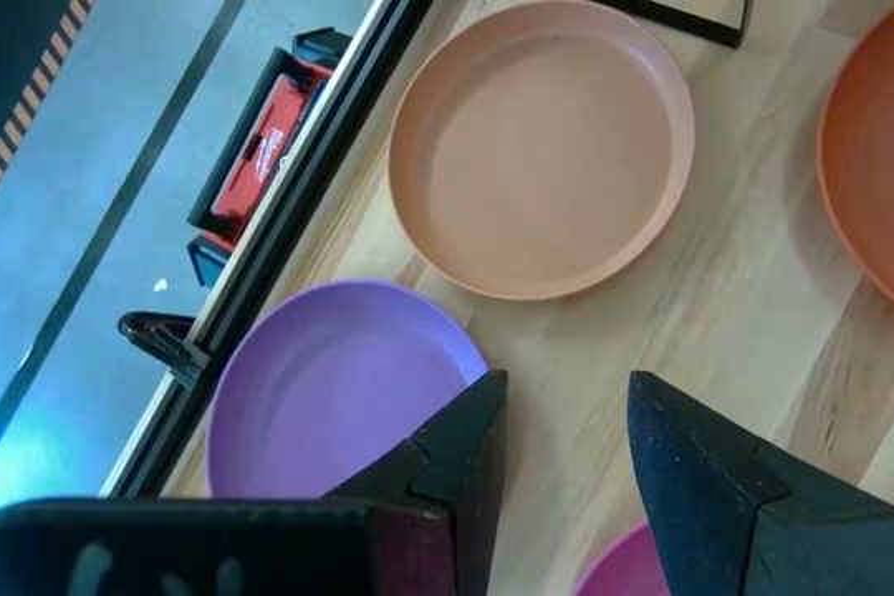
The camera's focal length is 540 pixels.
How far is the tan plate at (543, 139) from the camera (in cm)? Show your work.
True size: about 18.6 cm
Opposite edges: (391, 150), (692, 150)
Apparent size = 692 - 391 = 301 px
Distance from the camera = focal length * true size / apparent size = 540 * 18.6 / 301 = 33.4 cm
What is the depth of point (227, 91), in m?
1.591
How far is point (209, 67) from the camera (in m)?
1.628
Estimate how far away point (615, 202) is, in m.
0.319
